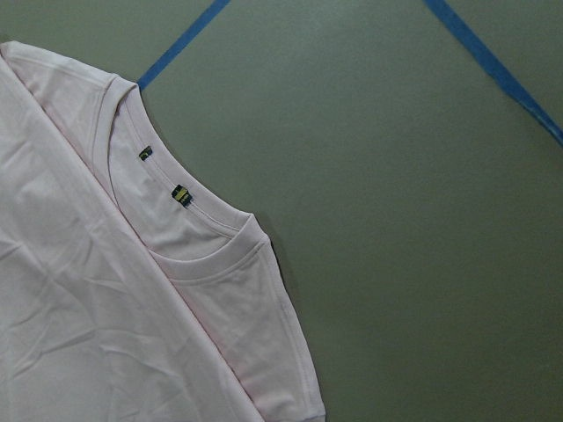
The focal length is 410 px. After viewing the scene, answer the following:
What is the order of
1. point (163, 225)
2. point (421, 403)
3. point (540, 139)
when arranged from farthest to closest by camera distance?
point (163, 225), point (421, 403), point (540, 139)

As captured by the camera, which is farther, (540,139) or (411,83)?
(411,83)

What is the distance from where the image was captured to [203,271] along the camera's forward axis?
12.76 inches

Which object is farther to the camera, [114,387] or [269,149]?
[114,387]

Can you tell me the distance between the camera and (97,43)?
36.2 centimetres

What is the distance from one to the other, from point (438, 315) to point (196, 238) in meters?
0.188

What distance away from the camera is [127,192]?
13.78 inches

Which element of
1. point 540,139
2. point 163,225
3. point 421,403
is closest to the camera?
point 540,139

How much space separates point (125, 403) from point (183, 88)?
272 mm

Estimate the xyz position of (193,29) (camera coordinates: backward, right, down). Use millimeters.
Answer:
(-330, -72, -147)

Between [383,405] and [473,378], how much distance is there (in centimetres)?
6.3

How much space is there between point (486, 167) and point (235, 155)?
0.178 m

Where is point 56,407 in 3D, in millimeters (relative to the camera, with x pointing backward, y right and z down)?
(-372, -207, 182)

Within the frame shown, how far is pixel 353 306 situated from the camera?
0.940ft

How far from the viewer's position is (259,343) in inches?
12.13

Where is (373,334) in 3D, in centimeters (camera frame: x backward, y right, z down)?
(-28.2, 6.3, 8.7)

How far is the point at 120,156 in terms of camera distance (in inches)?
13.88

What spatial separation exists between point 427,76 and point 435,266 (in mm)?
127

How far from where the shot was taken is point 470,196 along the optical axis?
0.863 ft

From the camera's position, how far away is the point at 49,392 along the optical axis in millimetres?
376

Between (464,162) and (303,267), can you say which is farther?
(303,267)

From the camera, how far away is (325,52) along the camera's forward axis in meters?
0.295

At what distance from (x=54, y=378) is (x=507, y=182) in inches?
16.14
